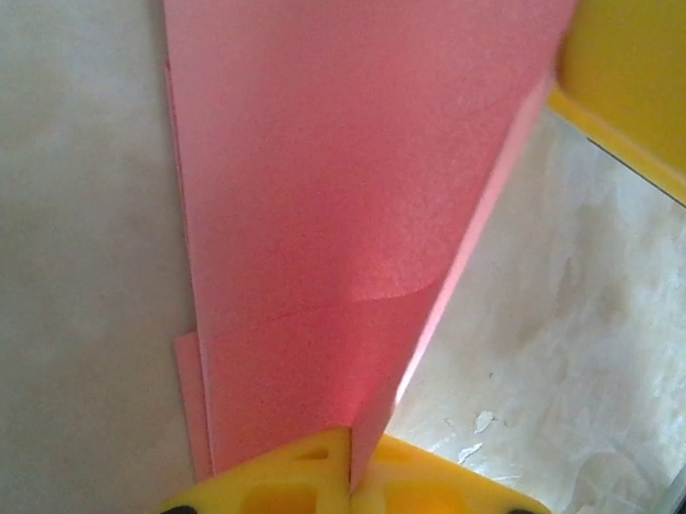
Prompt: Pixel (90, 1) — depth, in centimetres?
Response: 6.8

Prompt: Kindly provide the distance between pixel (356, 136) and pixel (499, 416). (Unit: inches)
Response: 4.0

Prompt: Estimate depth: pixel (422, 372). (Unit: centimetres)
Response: 12.5

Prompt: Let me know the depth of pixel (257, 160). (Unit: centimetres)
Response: 8.6

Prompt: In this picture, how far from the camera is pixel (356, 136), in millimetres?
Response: 99

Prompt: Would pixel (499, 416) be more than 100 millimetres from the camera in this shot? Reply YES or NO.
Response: YES

